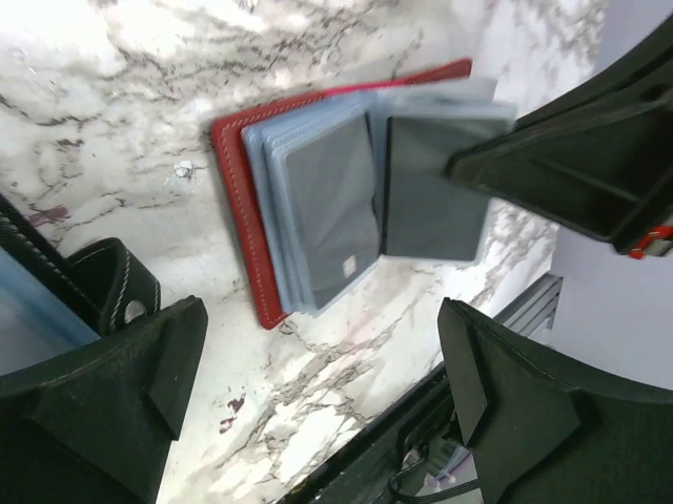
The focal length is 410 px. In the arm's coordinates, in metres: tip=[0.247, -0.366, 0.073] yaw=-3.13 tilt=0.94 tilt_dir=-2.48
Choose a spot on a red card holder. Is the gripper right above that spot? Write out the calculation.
Red card holder: pixel (232, 156)
Spot straight below the gripper: (231, 269)
Error right in the image ~ 0.001 m
Error up in the image ~ 0.050 m
Image right, in the arm's axes = (cos(yaw), sin(yaw)) = (cos(-3.13), sin(-3.13)) = (-1.000, -0.012)
Image up, in the arm's axes = (-sin(yaw), cos(yaw)) = (0.012, -1.000)
Move = error right * image right + error up * image up = 0.001 * (-1.000, -0.012) + 0.050 * (0.012, -1.000) = (0.000, -0.050) m
Goal = tip + move = (0.247, -0.366) + (0.000, -0.050) = (0.247, -0.416) m
Distance to move = sqrt(0.000**2 + (-0.050)**2) = 0.050 m
Lined up (within 0.02 m)? 0.050 >= 0.02, so no
